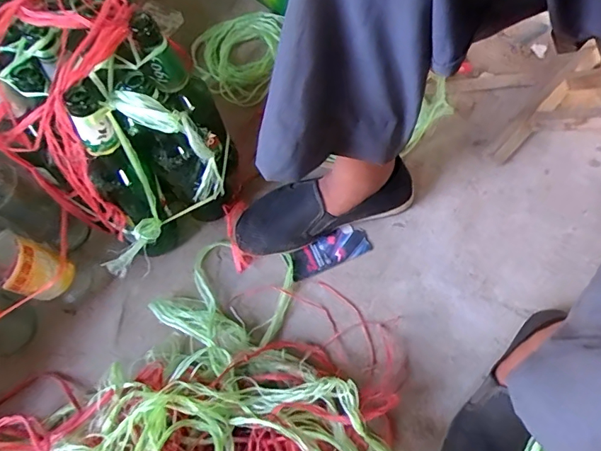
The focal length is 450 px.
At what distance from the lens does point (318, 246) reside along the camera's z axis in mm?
615

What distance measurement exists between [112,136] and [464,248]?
446 mm

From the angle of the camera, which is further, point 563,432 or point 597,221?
point 597,221

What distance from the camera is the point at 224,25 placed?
790 millimetres

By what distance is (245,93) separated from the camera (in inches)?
28.59

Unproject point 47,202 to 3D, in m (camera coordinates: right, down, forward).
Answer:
(-0.303, -0.029, 0.559)

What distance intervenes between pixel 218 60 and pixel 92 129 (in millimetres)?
373

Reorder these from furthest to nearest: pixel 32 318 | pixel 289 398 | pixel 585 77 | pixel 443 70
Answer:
pixel 585 77 → pixel 32 318 → pixel 289 398 → pixel 443 70

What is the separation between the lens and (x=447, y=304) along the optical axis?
56.8 cm

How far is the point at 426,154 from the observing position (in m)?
0.670

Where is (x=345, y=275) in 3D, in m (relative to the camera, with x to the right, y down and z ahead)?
(0.060, 0.065, 0.601)

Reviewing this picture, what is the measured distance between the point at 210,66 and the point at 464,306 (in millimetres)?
541

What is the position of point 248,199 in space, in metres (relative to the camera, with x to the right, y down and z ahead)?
(-0.072, -0.038, 0.645)

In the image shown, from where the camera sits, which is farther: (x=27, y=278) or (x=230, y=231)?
(x=230, y=231)

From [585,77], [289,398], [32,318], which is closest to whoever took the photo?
[289,398]

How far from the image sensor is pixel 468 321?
55.7cm

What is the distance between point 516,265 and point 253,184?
379mm

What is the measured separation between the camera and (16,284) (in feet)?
1.696

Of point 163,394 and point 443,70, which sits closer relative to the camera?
point 443,70

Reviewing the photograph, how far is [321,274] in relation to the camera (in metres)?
0.601

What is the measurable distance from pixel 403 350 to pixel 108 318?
0.377 m

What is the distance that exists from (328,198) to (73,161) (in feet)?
0.927

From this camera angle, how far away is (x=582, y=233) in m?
0.592
